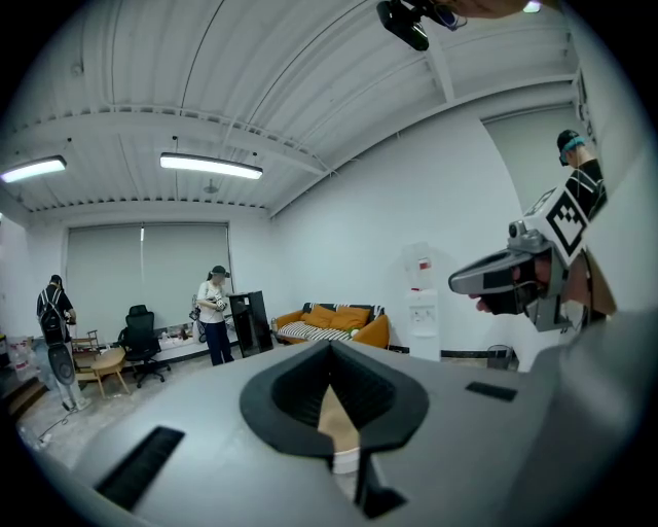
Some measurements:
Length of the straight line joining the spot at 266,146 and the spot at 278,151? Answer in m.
I'd say 0.16 m.
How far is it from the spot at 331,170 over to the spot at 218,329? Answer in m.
I'd say 2.91 m.
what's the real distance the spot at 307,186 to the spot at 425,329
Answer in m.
About 2.80 m, straight-line.
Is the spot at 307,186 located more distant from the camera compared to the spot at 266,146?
Yes
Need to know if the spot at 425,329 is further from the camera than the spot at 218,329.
No
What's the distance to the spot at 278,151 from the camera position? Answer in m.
It's 1.69 m away.
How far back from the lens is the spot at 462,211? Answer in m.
Roughly 1.31 m from the viewpoint.
